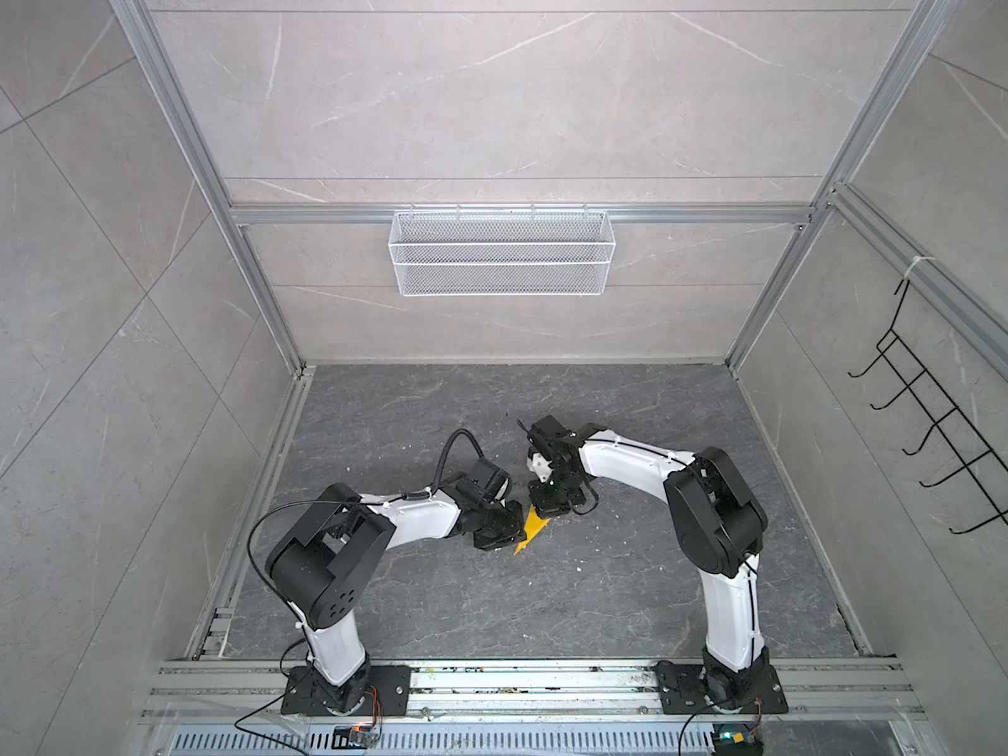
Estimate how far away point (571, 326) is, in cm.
118.7
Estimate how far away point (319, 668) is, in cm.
61.0
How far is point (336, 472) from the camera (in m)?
1.02
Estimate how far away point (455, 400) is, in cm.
115.7
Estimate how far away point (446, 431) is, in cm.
109.6
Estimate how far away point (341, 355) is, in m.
1.26
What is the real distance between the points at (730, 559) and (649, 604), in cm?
36.2
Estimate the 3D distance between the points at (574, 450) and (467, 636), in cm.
39.0
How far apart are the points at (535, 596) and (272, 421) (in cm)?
78.8
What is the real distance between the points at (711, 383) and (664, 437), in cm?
23.9
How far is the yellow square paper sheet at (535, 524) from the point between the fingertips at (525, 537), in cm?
4.0
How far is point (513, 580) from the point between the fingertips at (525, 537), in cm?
8.5
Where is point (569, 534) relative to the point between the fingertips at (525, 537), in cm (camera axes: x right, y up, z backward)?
9.0, -0.1, -1.9
